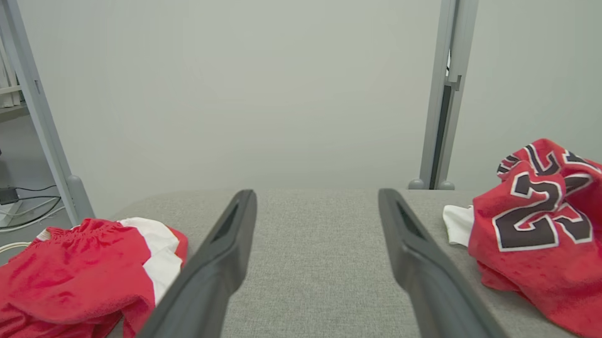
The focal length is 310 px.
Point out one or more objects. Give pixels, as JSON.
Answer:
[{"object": "floor", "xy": [10, 143]}]

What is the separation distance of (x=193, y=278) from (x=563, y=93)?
0.869 meters

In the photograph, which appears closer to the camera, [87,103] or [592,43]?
[592,43]

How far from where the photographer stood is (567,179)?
8.85 inches

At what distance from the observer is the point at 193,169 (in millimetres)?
870

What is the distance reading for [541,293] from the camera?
0.710ft

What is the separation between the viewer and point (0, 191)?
4.026 ft

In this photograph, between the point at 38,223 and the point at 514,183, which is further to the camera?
the point at 38,223

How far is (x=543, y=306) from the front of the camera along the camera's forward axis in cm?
21.9

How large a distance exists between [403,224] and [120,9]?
86.3 centimetres

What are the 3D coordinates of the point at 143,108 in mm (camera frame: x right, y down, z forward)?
(-400, -154, 816)

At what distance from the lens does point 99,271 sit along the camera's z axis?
26.6 cm

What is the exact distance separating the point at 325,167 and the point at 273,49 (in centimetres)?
31.5

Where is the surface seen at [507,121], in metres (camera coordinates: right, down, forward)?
(0.491, -0.113, 0.690)

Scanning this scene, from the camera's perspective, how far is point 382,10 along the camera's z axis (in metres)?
0.652

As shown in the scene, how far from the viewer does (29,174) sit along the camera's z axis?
160.0 cm

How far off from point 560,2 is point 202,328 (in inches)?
33.35

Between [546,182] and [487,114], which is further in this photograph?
[487,114]
